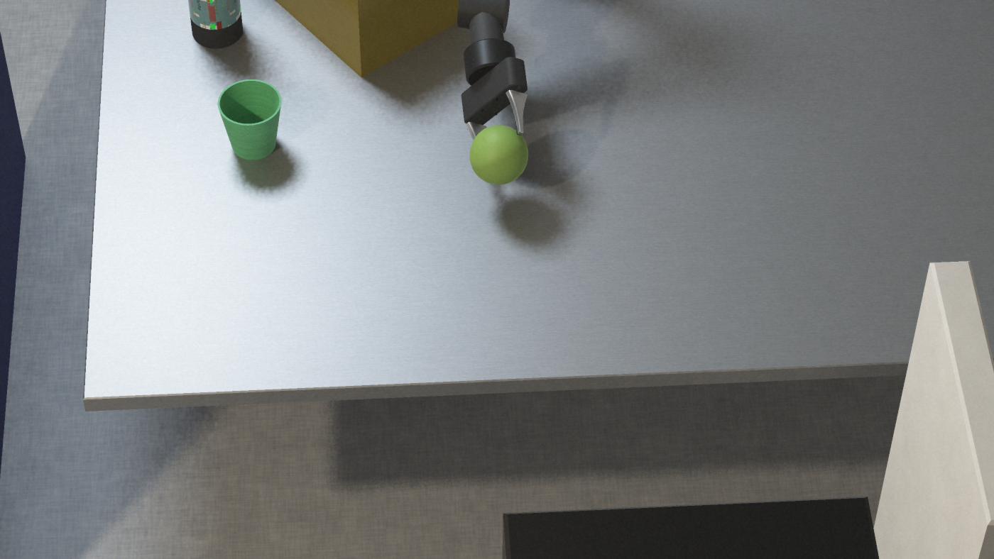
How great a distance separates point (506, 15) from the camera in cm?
365.7

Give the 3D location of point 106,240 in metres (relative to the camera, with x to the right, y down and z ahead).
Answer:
(-0.545, -0.054, 3.551)

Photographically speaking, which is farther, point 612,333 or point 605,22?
point 605,22

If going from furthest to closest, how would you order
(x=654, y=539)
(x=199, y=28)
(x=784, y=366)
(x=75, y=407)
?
1. (x=75, y=407)
2. (x=199, y=28)
3. (x=784, y=366)
4. (x=654, y=539)

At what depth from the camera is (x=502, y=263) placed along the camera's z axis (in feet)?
11.574

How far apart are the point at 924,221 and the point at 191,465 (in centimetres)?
125.1

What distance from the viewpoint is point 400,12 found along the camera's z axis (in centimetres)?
371.9

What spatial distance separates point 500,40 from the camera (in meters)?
3.593

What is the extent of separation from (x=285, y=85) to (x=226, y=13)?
0.450 ft

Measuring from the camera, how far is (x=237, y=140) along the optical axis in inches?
142.32

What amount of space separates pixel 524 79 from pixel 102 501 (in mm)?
1026

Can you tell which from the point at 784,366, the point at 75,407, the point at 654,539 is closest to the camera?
the point at 654,539

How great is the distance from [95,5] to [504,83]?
1.427 m

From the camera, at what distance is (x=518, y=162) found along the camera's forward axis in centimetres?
351.8

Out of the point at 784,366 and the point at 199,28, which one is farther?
the point at 199,28

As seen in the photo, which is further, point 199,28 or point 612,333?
point 199,28

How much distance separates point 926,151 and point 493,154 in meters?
0.644

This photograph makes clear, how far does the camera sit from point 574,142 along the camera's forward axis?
367.4 centimetres

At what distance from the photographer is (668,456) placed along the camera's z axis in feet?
13.394

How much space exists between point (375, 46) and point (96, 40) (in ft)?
3.615

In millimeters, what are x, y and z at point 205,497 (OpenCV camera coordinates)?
(-461, 345, 4027)

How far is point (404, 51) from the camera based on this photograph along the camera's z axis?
3.786 m

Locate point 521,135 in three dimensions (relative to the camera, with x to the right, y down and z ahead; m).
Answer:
(0.034, -0.200, 3.542)
